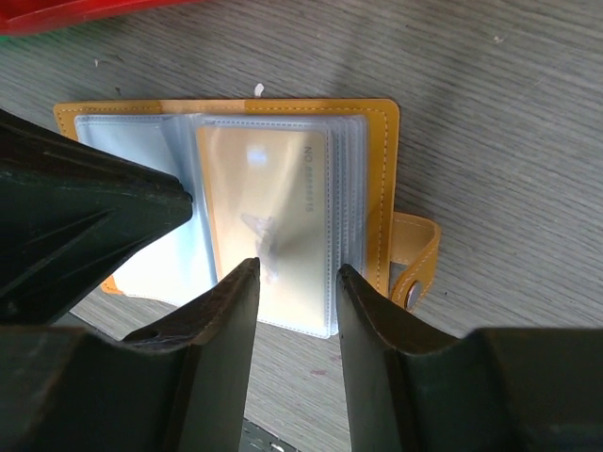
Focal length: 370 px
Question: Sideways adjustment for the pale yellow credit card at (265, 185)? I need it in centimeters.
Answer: 1.2 cm left

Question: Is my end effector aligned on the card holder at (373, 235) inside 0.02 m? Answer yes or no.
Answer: No

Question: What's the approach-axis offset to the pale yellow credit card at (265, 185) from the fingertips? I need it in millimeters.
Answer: 20 mm

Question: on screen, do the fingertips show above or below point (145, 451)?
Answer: Above

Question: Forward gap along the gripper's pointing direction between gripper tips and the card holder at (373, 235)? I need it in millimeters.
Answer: 6 mm

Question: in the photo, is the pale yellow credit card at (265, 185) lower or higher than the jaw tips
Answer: Higher

